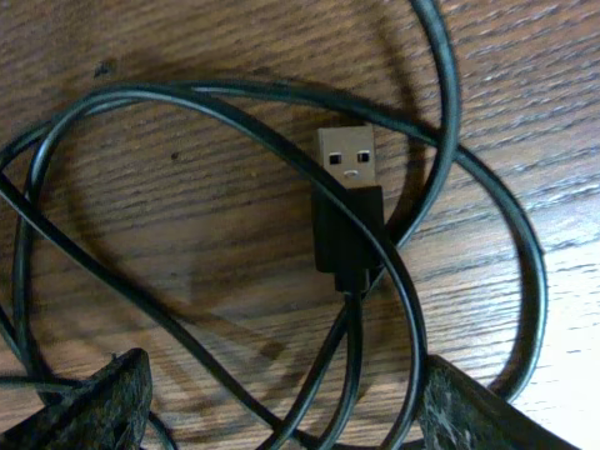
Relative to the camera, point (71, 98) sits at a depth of 9.5 cm.
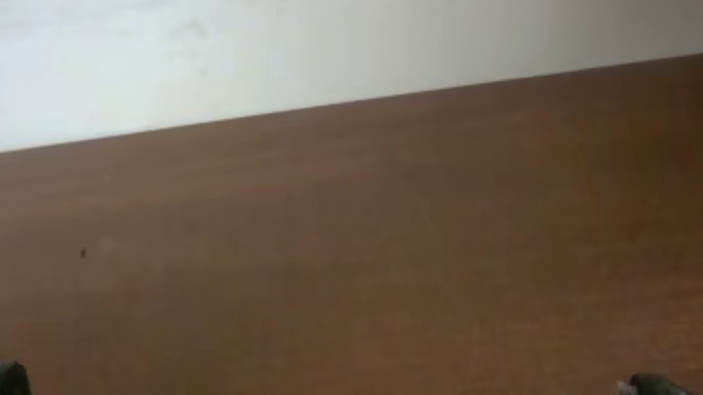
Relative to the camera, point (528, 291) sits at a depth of 36.2 cm.
